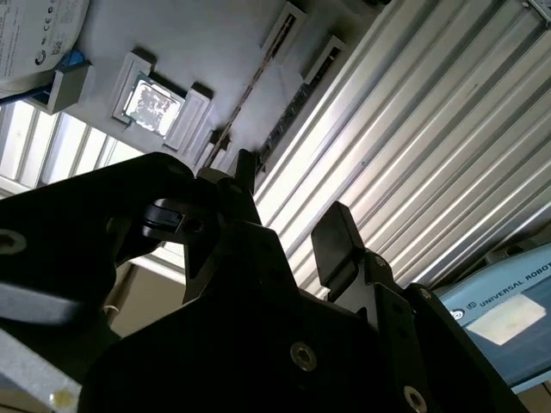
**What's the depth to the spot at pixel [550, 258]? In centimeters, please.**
31.2 centimeters or so.

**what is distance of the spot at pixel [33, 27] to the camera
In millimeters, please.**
The spot at pixel [33, 27] sits about 185 millimeters away.

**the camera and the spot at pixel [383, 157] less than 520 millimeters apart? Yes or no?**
yes

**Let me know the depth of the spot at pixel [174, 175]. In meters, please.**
The camera is 0.106 meters from the spot at pixel [174, 175].

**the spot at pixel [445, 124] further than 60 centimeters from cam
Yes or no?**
no

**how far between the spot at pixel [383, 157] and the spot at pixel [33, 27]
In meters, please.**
I'd say 0.260 meters.

